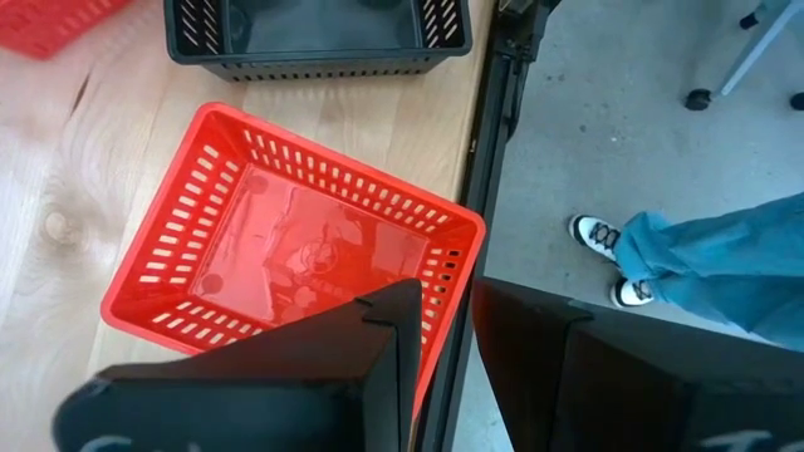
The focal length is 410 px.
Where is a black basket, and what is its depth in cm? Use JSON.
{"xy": [258, 39], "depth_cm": 26.3}
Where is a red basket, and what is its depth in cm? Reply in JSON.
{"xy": [43, 24], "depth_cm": 22.2}
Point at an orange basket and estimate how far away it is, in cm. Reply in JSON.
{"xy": [283, 230], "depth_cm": 25.5}
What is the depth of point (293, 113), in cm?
26.3
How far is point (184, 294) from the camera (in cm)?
23.6
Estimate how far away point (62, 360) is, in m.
0.228
